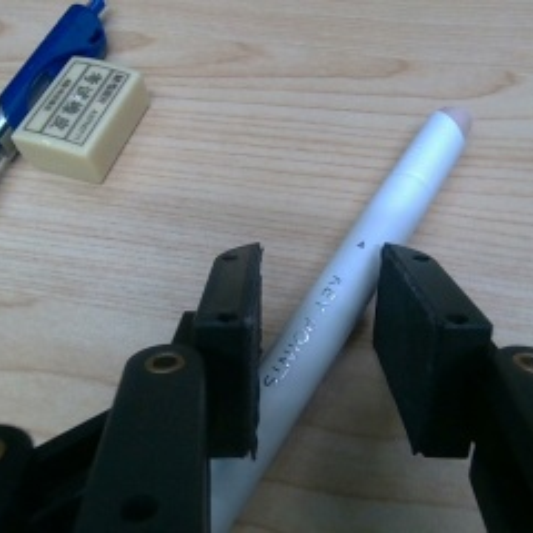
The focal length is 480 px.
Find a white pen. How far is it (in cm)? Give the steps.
Location: (358, 300)
Edges: (303, 300), (350, 329)
Apparent size = √((350 − 303)² + (329 − 300)²) = 55 px
Actual size ≈ 1.2 cm
Depth = focal length × actual size / apparent size = 480 × 1.2 / 55 = 10.5 cm
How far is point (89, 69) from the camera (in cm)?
13.2
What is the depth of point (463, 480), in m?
0.096
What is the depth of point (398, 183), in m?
0.118
